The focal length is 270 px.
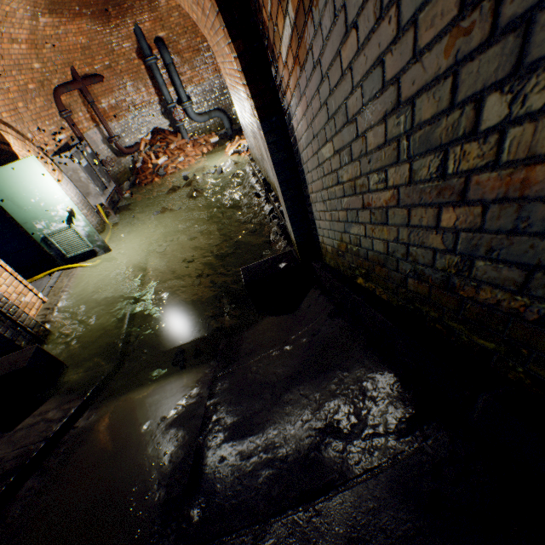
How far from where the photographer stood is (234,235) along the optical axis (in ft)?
18.5

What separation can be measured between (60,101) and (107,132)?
135 cm

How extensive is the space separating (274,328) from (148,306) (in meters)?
2.99

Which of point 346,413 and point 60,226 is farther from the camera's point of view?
point 60,226

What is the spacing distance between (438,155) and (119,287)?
19.1ft

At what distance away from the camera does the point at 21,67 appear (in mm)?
5871

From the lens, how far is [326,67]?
1.25 meters

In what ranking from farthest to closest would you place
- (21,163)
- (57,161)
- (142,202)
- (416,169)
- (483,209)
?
(142,202) → (57,161) → (21,163) → (416,169) → (483,209)

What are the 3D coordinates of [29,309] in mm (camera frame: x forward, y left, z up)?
(4703, 4196, -639)

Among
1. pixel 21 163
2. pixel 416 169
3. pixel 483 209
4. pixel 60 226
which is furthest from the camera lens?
pixel 60 226

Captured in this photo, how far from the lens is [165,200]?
7754 mm

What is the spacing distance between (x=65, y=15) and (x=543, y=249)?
9980mm

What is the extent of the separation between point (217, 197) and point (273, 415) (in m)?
5.90

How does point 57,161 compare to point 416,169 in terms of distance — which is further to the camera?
point 57,161

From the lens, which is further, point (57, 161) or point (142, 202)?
point (142, 202)

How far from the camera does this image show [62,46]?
686 cm

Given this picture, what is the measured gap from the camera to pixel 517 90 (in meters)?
0.54

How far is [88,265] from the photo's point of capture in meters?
5.82

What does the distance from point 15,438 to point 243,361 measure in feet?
8.02

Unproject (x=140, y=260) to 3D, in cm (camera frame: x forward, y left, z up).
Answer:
(603, 293, 27)

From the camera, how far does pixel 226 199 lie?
6.77 metres

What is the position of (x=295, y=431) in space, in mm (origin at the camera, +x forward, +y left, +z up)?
(1554, -129, -906)

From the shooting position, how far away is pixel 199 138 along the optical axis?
10.6 metres
